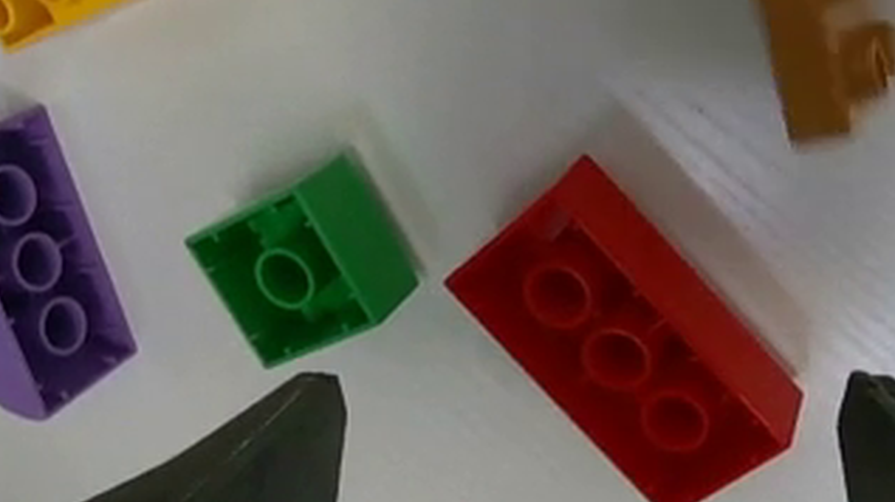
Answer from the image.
If you covered the half of the photo that doesn't show the green brick @ (311, 266), which half would stay visible, left or right?
Left.

In pixel coordinates, is x of the green brick @ (311, 266) minus x of the red lego @ (580, 286) positive or negative?
Negative.

